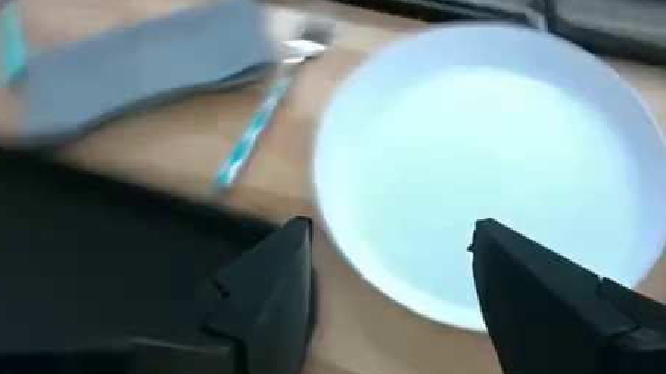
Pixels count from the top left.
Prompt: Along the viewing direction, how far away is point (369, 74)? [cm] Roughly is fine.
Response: 41 cm.

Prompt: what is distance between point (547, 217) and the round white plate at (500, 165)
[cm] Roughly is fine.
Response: 5 cm.

